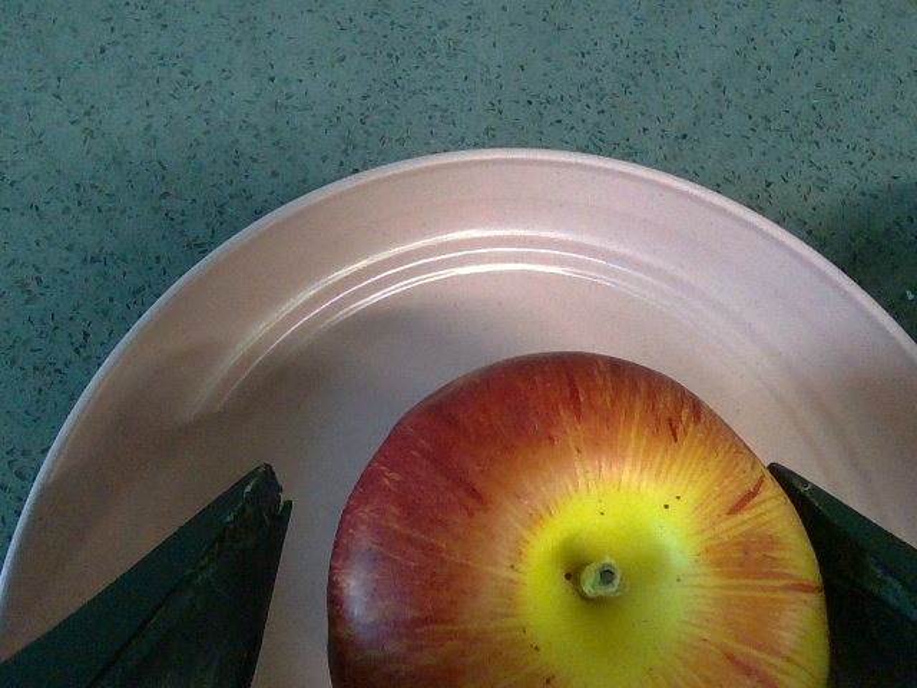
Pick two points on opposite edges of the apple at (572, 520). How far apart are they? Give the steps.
Physical size ≈ 6.4 cm
Edge pixels: (340, 520), (798, 520)
Size in the image = 798 − 340 = 458 px
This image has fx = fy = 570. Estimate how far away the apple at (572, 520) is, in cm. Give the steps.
Distance from the camera = focal length × physical size / size in the image = 570 × 6.4 / 458 = 8.0 cm
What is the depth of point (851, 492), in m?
0.134
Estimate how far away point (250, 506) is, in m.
0.083
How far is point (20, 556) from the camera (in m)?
0.101
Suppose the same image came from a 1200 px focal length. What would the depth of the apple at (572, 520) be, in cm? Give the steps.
Distance from the camera = focal length × physical size / size in the image = 1200 × 6.4 / 458 = 16.8 cm
